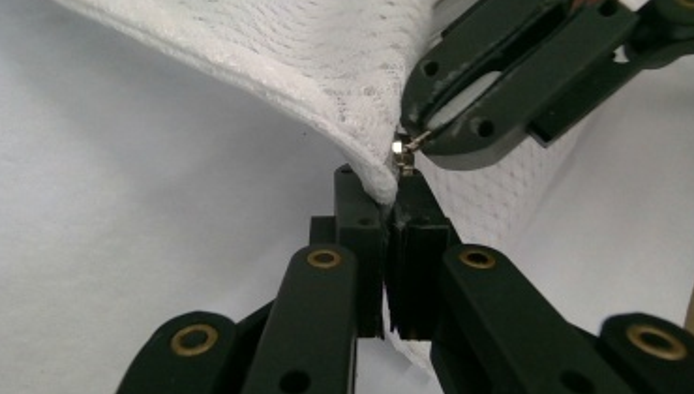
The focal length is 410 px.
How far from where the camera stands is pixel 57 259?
0.100m

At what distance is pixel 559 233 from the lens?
177 mm

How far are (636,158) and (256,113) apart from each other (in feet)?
0.647

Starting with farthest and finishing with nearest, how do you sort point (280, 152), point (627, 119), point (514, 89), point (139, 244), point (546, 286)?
point (627, 119) → point (546, 286) → point (280, 152) → point (139, 244) → point (514, 89)

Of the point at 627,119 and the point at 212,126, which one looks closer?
the point at 212,126

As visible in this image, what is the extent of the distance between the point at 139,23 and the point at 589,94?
0.332ft

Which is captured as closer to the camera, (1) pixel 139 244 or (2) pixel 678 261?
(1) pixel 139 244

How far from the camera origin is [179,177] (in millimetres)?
117

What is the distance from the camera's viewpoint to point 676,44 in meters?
0.078

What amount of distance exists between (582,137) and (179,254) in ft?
0.624

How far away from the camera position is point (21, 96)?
10.6 cm

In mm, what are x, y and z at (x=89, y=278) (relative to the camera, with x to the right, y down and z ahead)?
(-66, 21, 101)

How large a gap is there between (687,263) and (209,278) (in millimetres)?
226

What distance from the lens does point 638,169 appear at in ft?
0.693

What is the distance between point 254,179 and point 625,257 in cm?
17.1

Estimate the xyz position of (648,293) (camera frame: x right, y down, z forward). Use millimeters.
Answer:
(136, 44, 188)

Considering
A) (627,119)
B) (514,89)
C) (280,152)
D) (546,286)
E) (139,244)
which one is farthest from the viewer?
(627,119)

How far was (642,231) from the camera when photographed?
0.199 metres

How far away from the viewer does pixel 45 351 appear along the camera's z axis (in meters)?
0.094

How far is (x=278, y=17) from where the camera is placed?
5.51 inches

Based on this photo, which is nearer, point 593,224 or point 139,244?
point 139,244

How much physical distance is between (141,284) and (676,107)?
29.1 centimetres

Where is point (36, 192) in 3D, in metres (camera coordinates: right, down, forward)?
(-0.080, -0.001, 0.102)
